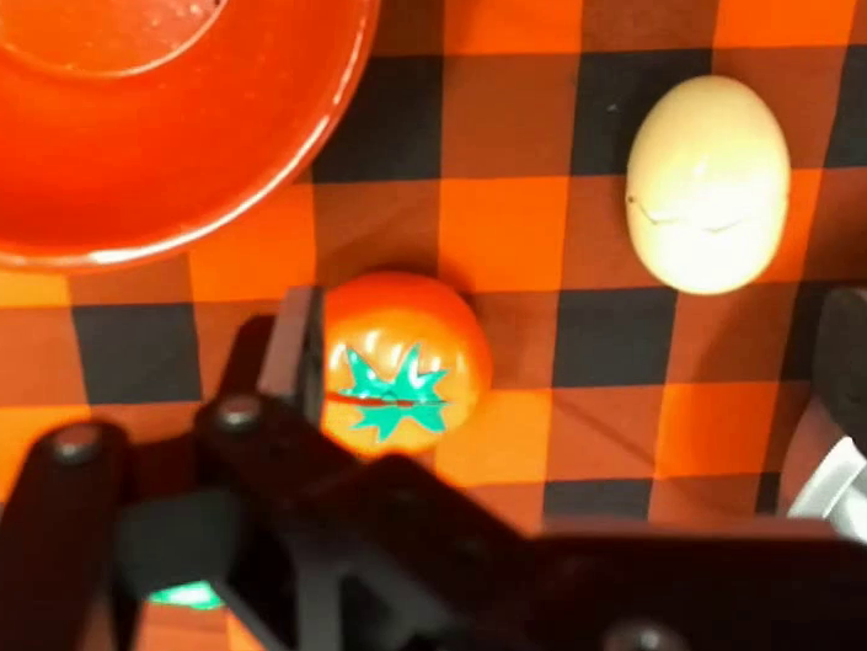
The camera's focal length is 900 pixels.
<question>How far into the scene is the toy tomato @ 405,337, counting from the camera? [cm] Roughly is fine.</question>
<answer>27</answer>
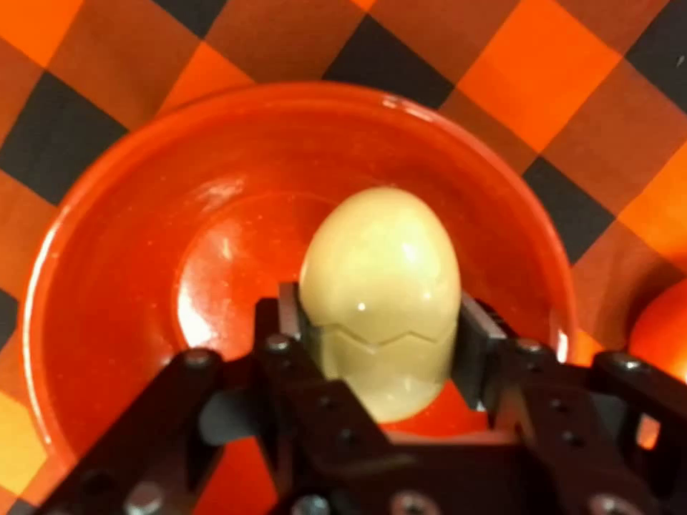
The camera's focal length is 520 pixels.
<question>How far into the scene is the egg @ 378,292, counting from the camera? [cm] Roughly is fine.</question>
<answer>14</answer>
